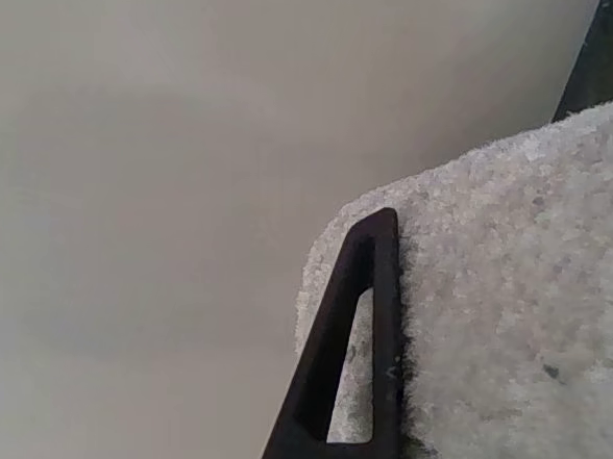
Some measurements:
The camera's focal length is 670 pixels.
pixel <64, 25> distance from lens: 16 centimeters
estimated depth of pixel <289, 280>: 23 centimeters
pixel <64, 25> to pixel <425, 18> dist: 8 centimeters
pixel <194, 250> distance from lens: 21 centimeters
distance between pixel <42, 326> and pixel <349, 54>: 13 centimeters
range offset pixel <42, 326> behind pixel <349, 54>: 6 centimeters
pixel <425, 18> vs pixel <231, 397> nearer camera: pixel <425, 18>
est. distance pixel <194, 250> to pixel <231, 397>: 9 centimeters
